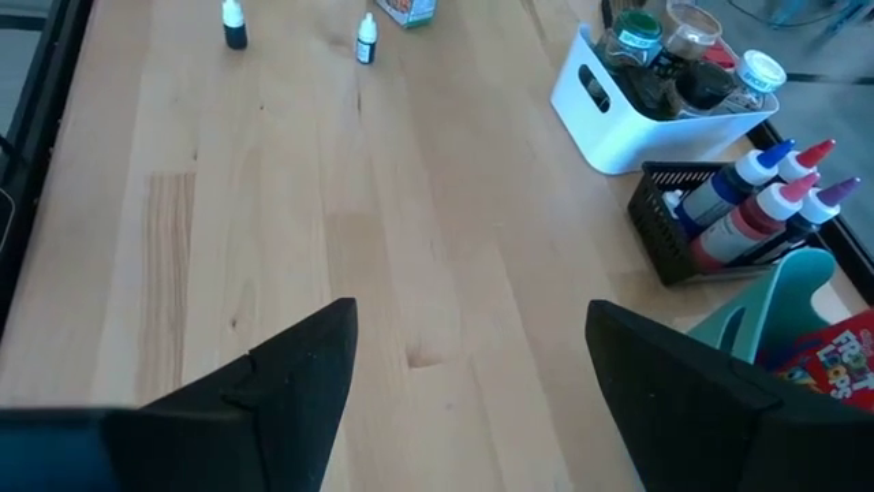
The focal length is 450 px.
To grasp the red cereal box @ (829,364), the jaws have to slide right.
